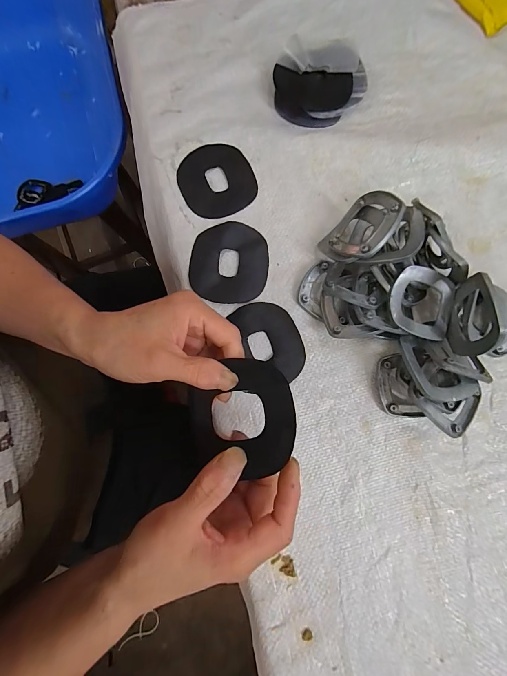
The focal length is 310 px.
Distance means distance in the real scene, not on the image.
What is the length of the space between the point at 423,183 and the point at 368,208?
0.311 feet

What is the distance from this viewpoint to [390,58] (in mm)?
350

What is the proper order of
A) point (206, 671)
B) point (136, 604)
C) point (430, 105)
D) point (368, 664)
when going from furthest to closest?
point (206, 671) > point (430, 105) > point (368, 664) > point (136, 604)

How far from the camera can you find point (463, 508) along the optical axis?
278 mm

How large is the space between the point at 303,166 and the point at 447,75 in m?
0.21

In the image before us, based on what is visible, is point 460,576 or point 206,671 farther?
point 206,671

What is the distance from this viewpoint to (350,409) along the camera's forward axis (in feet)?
0.95

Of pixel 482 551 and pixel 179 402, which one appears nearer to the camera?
pixel 482 551

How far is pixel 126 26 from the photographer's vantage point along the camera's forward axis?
0.35m

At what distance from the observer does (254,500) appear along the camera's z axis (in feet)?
0.72

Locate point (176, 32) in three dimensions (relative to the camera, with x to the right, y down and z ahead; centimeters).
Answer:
(-8.9, -35.3, 34.3)

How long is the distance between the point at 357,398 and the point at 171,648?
1058 mm

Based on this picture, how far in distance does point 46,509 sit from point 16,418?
8.7 cm

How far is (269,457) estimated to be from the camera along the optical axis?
20.7 centimetres

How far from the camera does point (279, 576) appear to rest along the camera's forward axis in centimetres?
26.7

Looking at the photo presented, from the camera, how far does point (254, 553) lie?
0.18 m

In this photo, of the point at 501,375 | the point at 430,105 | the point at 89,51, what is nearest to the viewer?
the point at 501,375

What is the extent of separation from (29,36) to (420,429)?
1012 mm

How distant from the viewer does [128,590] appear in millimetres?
186

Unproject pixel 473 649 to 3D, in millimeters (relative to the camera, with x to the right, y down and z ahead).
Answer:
(173, 245, 263)

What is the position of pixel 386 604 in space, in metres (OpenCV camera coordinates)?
(0.107, 0.216, 0.266)

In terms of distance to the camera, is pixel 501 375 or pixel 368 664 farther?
pixel 501 375

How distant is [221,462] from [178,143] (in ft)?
1.03
